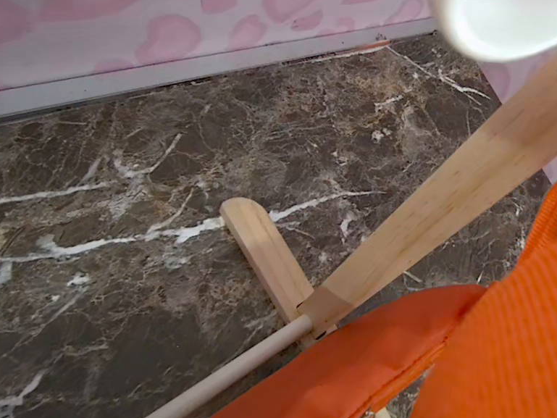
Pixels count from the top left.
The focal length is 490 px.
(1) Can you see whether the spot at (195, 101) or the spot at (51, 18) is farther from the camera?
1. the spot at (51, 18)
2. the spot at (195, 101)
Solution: 2
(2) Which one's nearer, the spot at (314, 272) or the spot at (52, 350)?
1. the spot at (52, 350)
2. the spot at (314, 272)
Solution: 1
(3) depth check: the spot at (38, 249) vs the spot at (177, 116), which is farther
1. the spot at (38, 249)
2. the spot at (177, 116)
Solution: 2
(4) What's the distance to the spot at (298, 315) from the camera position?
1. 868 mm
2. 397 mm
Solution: 2
